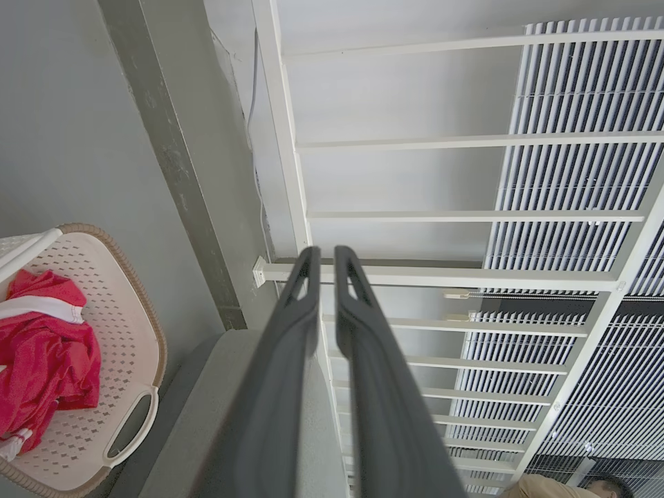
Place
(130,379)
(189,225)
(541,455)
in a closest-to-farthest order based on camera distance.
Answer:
(130,379) → (189,225) → (541,455)

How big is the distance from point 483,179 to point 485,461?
127.4cm

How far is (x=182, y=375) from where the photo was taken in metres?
0.684

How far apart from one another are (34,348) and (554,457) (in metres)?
2.008

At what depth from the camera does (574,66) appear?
0.691m

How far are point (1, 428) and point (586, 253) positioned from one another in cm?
119.8

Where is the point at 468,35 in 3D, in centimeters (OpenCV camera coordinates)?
(32.4, -50.6, 78.8)

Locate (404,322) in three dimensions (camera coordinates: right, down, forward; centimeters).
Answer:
(23.2, 23.5, 110.1)

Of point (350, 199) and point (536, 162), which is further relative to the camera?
point (350, 199)

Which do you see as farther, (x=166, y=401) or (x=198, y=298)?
(x=198, y=298)

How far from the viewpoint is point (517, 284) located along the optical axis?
0.933 metres

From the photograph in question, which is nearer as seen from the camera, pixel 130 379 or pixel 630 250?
pixel 130 379

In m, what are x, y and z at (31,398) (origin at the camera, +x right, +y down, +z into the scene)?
(-0.340, 0.171, 0.356)

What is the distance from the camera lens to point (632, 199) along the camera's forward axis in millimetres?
812

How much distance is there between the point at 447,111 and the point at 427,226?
14.25 inches

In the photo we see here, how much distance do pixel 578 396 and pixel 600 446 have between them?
0.408m

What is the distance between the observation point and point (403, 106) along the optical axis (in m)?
0.924

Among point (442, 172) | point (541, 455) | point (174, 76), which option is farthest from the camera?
point (541, 455)

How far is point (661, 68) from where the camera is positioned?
2.194 feet

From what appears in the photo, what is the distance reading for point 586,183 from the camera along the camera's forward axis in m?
0.808

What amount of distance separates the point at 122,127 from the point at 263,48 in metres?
0.308

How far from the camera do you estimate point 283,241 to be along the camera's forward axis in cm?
117.2

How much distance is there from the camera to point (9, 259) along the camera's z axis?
28.9 centimetres
